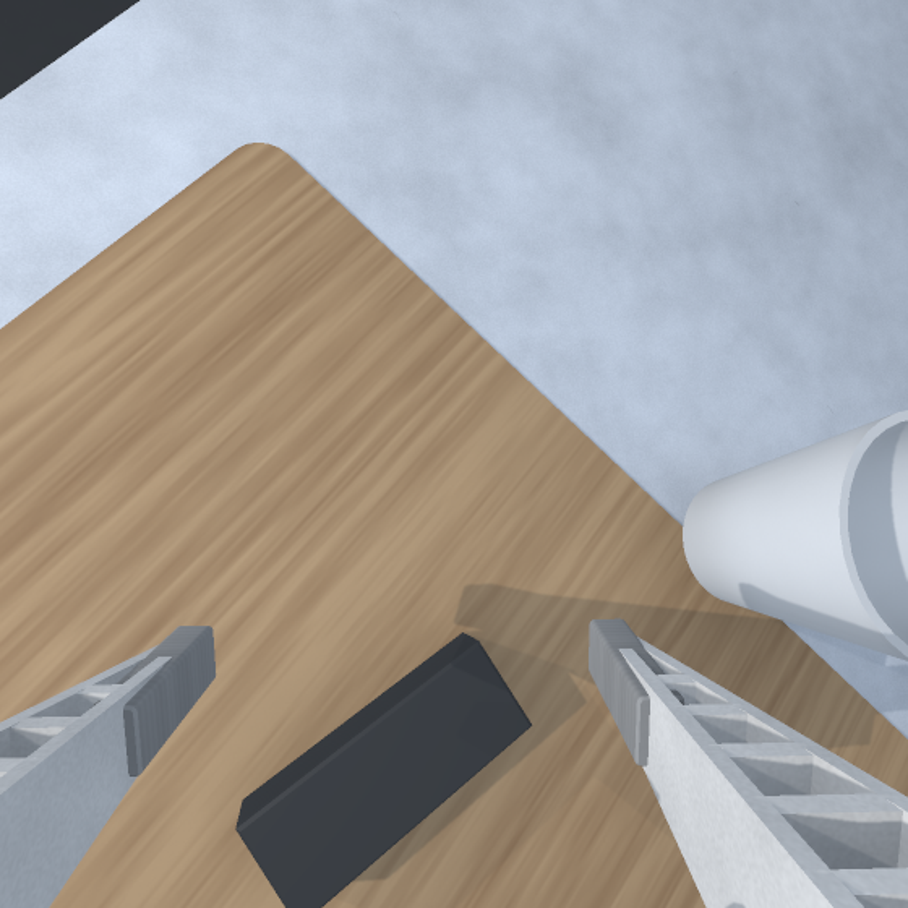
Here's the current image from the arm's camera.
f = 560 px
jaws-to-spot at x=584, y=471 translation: right 67 millimetres, up 25 millimetres and forward 102 millimetres
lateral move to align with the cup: right 117 millimetres
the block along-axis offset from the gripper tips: 34 millimetres
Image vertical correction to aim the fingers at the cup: up
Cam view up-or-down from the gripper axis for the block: down
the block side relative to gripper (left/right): left
